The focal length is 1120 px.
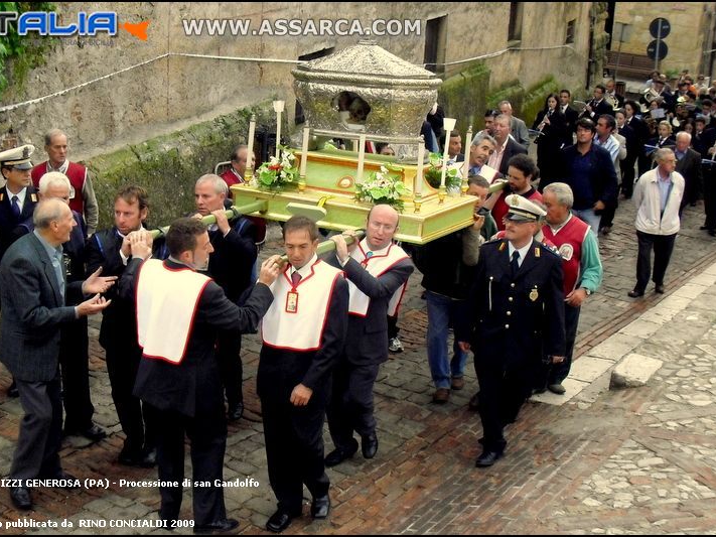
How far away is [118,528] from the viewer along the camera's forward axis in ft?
20.5

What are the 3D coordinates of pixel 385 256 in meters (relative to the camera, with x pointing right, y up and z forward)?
(0.17, 0.08, 7.16)

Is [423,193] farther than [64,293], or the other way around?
[423,193]

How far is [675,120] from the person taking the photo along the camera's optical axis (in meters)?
18.3

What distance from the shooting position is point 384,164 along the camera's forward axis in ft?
26.9

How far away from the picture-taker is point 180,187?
1241 centimetres

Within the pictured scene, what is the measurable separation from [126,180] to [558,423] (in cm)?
553

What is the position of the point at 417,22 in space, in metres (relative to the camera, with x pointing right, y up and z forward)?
(0.92, 3.82, 17.33)

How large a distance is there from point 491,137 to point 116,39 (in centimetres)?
406

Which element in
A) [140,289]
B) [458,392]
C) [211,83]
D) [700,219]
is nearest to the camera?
[140,289]

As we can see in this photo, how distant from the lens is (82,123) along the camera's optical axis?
1137cm

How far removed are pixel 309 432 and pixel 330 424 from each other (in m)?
1.07

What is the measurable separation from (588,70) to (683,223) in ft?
34.7

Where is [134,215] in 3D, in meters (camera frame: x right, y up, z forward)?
(-1.36, 0.33, 6.83)

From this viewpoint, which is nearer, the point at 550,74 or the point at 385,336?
the point at 385,336

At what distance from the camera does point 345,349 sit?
7.10 metres

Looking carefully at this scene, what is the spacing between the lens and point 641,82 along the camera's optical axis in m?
33.0

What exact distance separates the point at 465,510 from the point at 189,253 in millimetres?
2321

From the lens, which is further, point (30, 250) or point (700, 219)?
point (700, 219)

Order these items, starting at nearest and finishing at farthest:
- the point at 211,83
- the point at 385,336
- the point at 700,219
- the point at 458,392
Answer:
the point at 385,336
the point at 458,392
the point at 211,83
the point at 700,219

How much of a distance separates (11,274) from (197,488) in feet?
5.20

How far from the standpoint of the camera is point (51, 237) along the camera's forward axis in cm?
641

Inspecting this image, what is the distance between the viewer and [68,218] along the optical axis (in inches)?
253
